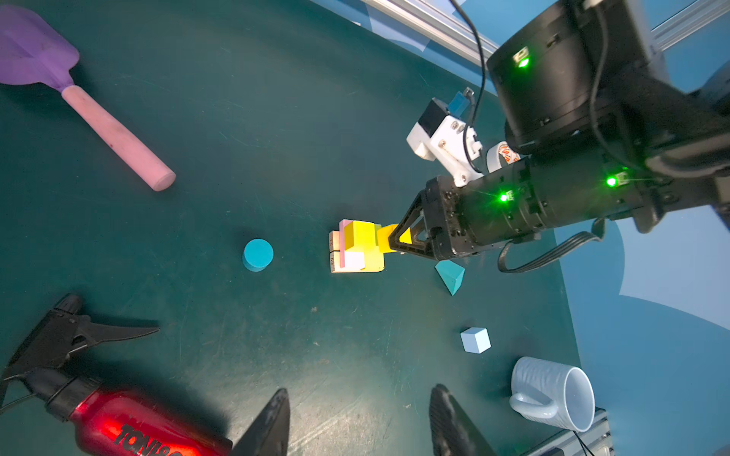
Q: Depth estimate for the white mug at (553, 395), please.
a) 406 millimetres b) 102 millimetres c) 204 millimetres
A: a)
Q: Depth estimate for the spot at (353, 262), please.
a) 330 millimetres b) 594 millimetres c) 183 millimetres d) 102 millimetres
A: a)
Q: Depth estimate for the spot at (530, 38), please.
a) 297 millimetres b) 151 millimetres c) 108 millimetres d) 212 millimetres
A: b)
Q: Depth estimate for the spot at (117, 208), please.
a) 253 millimetres b) 981 millimetres c) 1933 millimetres d) 498 millimetres
A: a)
